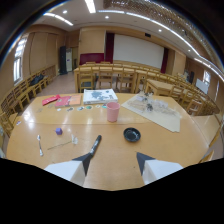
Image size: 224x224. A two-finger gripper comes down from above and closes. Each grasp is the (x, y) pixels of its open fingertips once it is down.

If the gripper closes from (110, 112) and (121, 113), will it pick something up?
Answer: No

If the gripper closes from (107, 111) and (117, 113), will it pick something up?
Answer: No

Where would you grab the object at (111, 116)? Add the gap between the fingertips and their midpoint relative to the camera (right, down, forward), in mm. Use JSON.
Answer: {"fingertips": [[104, 111], [119, 113]], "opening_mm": 88, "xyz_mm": [2, -1, 505]}

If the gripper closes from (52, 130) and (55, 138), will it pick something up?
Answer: No

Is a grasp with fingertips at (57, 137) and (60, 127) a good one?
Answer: Yes

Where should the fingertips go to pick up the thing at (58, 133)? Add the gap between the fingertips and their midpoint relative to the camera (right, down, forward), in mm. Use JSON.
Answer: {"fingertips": [[55, 132], [63, 131]], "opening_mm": 56, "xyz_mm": [-301, 111, 425]}

